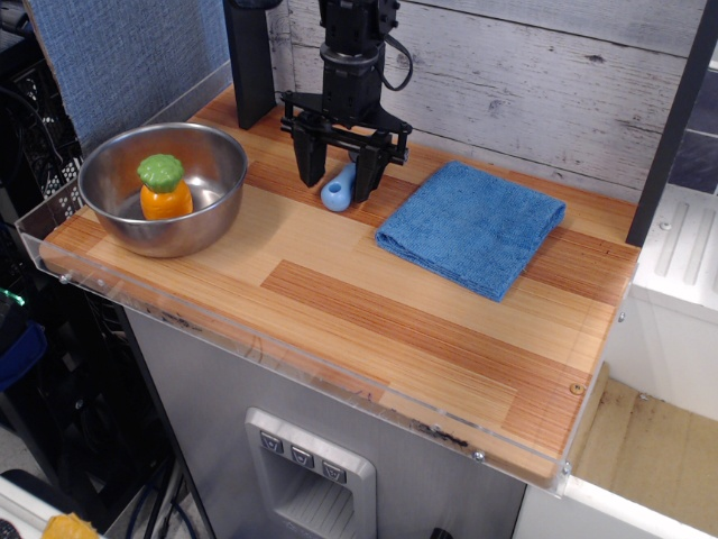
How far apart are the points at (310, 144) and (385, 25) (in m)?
0.103
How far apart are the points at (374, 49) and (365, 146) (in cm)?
6.7
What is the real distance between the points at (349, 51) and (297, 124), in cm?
7.4
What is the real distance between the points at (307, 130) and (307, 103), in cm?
1.9
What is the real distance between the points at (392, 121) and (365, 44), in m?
0.061
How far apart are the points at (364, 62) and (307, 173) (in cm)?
10.6
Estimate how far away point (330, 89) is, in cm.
47.7
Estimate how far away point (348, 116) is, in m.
0.484
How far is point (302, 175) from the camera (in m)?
0.530
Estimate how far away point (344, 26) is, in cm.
44.5
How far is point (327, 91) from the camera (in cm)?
47.9
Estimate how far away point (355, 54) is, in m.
0.454
